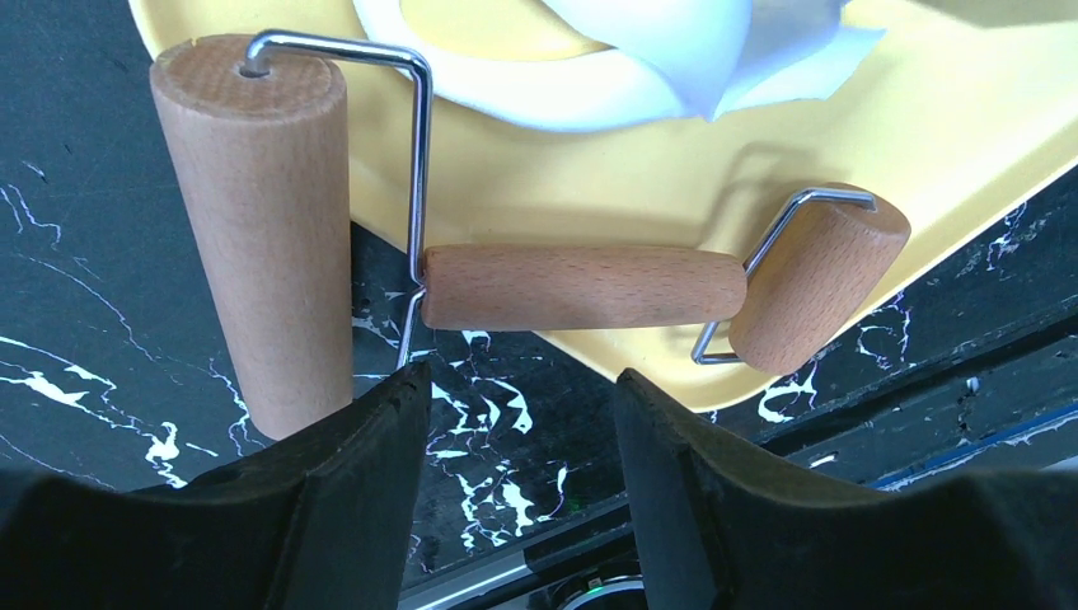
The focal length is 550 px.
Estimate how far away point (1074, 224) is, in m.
0.204
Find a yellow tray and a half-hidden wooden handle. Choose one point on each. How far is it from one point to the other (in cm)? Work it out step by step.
Yellow tray: at (945, 130), depth ≈ 16.4 cm
Half-hidden wooden handle: at (500, 286), depth ≈ 13.6 cm
Difference in the image plane ≈ 14.1 cm
Depth difference = 16.4 - 13.6 = 2.8 cm
Distance = √(difference in the image plane² + depth difference²) = √(14.1² + 2.8²) = 14.4 cm
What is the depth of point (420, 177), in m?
0.117
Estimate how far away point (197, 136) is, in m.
0.085
